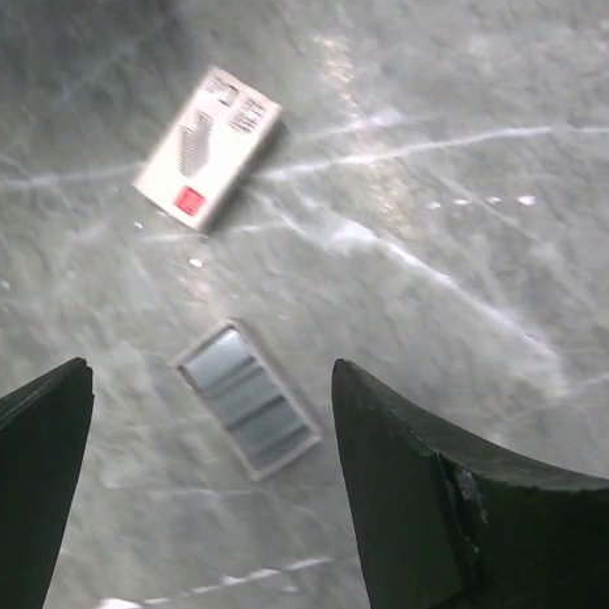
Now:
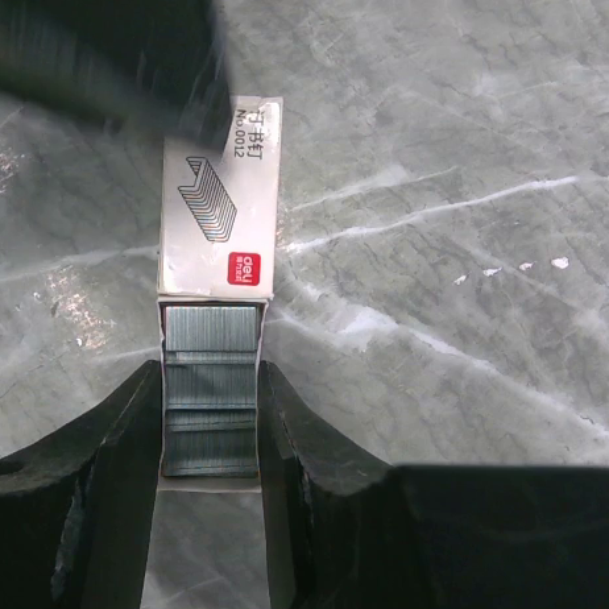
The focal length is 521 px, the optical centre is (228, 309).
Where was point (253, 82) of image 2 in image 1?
[288, 39]
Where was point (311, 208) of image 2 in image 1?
[319, 139]
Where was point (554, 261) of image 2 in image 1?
[521, 198]
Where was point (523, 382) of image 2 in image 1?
[478, 298]
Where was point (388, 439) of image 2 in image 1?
[357, 329]
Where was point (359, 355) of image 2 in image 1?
[342, 258]
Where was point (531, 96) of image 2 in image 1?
[520, 56]
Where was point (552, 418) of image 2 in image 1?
[500, 331]
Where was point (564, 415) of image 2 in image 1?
[511, 331]
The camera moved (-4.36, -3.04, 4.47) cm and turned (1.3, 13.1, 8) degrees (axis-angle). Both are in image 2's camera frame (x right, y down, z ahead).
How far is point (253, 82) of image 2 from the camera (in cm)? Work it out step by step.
In image 1: (288, 39)
Lens distortion: small
Without the rotation = (288, 39) rotated by (-1.3, -13.1, -8) degrees = (131, 54)
Disparity in x = 131 - 253 = -122 px
Pixels from centre = 131 - 228 = -97 px
Depth = (focal length × move right - pixels from centre × move ahead) / disparity = (521 × (-4.36) - (-97) × 4.47) / (-122) = (-2271.56 - (-433.59)) / (-122) = -1837.97 / (-122) = 15.1 cm
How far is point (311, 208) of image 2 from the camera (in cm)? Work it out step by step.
In image 1: (319, 139)
Lens distortion: small
Without the rotation = (319, 139) rotated by (-1.3, -13.1, -8) degrees = (176, 151)
Disparity in x = 176 - 311 = -135 px
Pixels from centre = 176 - 228 = -52 px
Depth = (focal length × move right - pixels from centre × move ahead) / disparity = (521 × (-4.36) - (-52) × 4.47) / (-135) = (-2271.56 - (-232.44)) / (-135) = -2039.12 / (-135) = 15.1 cm
